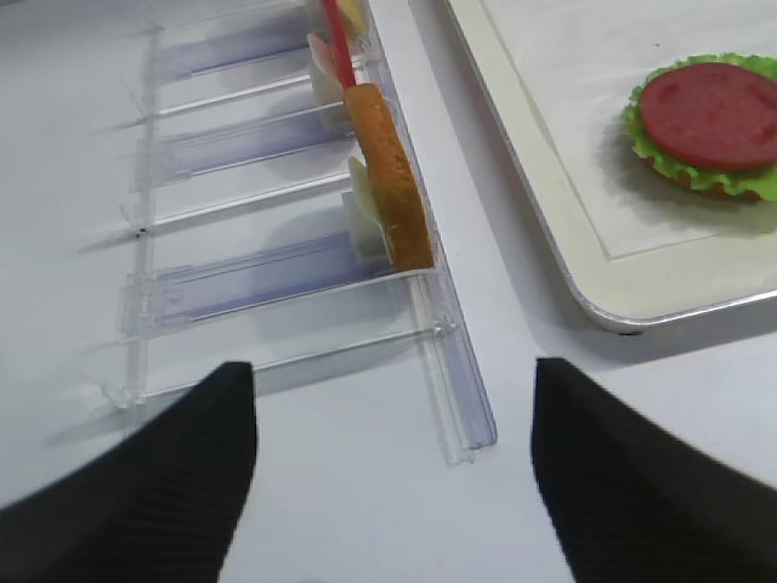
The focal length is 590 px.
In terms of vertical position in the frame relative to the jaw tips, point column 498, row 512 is further down.
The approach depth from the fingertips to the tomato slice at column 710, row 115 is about 231 mm.
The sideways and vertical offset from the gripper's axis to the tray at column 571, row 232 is 102 mm right and 35 mm down.
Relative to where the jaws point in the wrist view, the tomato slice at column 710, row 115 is 25 mm up.
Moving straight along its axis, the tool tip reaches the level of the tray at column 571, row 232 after 213 mm.
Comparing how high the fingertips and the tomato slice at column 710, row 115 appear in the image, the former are lower.
